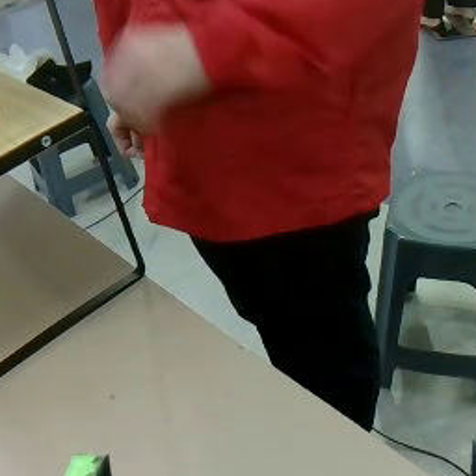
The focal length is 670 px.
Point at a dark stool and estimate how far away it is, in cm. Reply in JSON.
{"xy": [452, 222], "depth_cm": 128.5}
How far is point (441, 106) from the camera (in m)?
2.489
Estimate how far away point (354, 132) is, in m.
0.620
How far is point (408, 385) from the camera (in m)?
1.463
